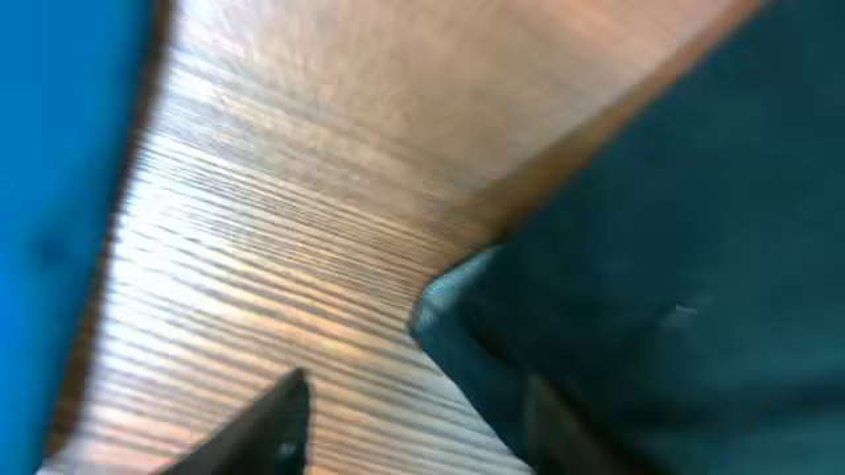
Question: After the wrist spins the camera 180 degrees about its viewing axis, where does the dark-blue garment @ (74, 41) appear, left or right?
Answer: Right

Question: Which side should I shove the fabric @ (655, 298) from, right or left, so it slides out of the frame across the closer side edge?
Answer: Left

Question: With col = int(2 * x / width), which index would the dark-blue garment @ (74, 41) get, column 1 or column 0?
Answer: Column 0

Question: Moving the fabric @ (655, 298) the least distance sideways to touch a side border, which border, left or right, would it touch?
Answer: Right

